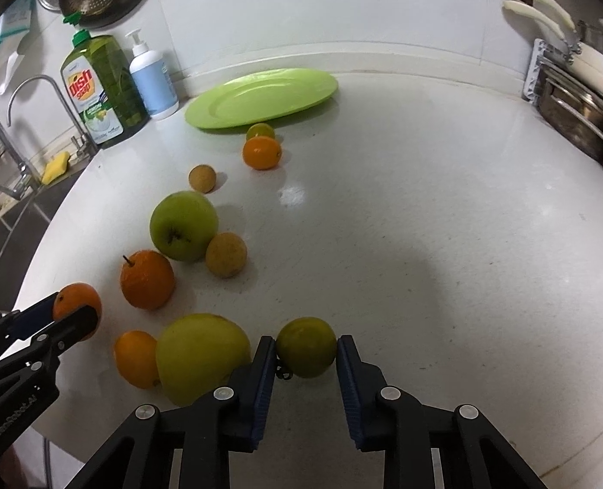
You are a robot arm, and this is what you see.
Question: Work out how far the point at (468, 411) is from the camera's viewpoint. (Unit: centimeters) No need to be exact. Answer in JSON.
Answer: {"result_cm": 6}

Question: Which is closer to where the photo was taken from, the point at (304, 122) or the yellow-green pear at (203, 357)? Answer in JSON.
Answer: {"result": "yellow-green pear at (203, 357)"}

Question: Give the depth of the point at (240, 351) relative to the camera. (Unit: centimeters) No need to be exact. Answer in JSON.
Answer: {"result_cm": 11}

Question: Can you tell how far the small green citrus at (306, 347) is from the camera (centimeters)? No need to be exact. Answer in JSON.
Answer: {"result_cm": 11}

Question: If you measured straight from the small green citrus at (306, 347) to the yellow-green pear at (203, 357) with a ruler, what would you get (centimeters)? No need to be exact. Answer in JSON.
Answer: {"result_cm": 5}

